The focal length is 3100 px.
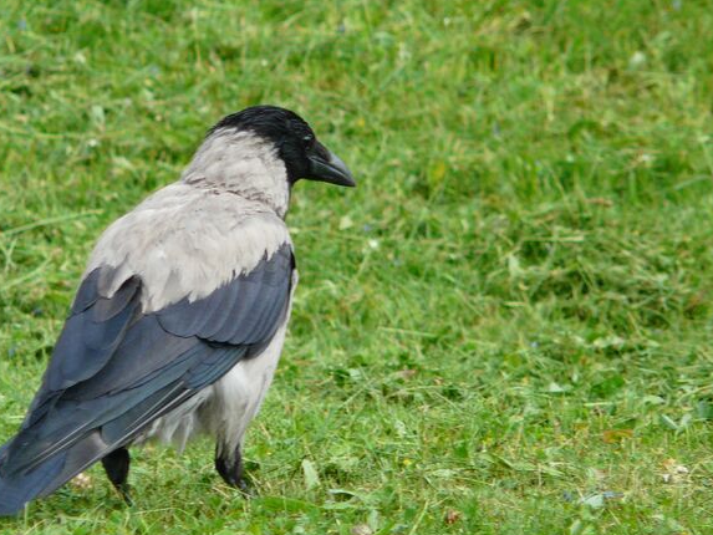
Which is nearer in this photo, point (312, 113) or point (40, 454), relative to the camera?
point (40, 454)

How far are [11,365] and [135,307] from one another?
2.96m

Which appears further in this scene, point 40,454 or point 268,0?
point 268,0

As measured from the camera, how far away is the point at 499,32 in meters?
18.1

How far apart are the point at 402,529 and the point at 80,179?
6.80m

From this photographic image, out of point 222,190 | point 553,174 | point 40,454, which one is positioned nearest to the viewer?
point 40,454

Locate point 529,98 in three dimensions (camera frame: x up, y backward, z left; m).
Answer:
(0.93, -17.15, -0.96)

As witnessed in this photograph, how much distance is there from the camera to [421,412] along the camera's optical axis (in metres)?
11.9

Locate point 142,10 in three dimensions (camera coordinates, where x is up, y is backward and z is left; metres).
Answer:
(1.50, -18.05, 1.25)

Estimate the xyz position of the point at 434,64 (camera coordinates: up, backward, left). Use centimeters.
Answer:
(115, -1754, -44)

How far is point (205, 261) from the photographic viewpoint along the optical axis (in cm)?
1048

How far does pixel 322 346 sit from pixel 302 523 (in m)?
4.51

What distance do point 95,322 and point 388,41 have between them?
320 inches

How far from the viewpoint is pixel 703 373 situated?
1278cm

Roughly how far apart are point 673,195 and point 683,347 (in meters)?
2.63

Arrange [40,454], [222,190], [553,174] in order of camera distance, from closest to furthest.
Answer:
[40,454] → [222,190] → [553,174]

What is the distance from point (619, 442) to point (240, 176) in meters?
1.76

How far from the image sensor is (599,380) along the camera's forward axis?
1266cm

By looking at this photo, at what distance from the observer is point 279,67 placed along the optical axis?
17.3 metres

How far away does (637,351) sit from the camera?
13.4m

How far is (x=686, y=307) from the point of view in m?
14.0

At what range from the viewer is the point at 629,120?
16.9 metres

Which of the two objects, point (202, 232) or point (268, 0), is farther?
point (268, 0)
